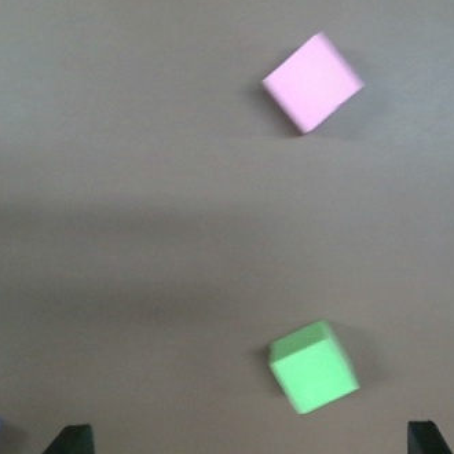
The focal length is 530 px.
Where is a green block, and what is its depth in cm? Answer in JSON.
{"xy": [310, 363], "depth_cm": 50.0}
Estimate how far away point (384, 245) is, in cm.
54.2
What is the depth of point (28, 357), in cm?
56.5
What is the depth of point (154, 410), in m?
0.573
